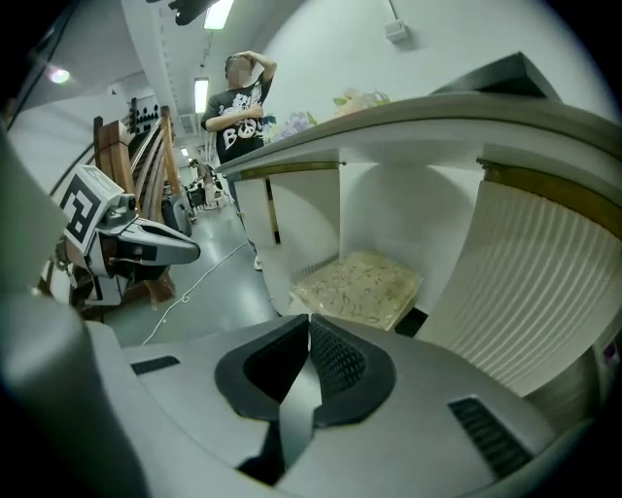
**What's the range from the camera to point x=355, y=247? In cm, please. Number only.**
86.6

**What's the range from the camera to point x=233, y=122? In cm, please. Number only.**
65.5

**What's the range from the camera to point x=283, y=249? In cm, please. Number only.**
50.8

